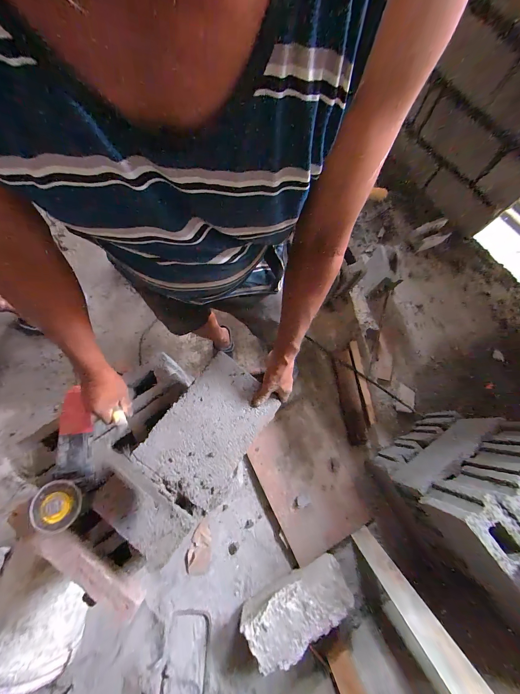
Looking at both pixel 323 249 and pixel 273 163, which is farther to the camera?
pixel 323 249

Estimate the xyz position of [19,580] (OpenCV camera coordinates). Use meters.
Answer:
(-0.787, 0.763, 0.837)

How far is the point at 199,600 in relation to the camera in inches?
40.14

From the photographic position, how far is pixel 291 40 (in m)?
0.152

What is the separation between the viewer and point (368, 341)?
4.270 feet

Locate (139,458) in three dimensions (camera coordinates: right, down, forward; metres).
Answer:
(-0.249, 0.229, 0.528)

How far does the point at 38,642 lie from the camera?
0.751 meters

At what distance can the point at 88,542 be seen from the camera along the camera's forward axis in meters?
0.555

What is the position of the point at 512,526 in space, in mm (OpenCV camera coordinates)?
(614, 437, 622)

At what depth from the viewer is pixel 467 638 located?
0.762 meters

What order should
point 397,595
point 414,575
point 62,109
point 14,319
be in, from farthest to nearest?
point 14,319
point 414,575
point 397,595
point 62,109

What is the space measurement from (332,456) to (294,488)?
0.223 metres

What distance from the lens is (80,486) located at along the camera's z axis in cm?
54.2

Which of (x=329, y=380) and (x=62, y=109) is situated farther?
(x=329, y=380)

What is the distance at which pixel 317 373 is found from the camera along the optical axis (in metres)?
1.268

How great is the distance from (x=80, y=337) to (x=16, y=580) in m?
1.016

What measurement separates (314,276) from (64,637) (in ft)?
4.232

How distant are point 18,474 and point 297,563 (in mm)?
1229

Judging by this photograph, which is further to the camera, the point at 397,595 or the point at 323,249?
the point at 397,595

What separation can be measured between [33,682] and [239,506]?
73.2 cm

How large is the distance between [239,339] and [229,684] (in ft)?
4.382

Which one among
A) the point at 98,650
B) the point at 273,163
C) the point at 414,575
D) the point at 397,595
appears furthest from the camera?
the point at 98,650

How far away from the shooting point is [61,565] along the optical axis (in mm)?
536
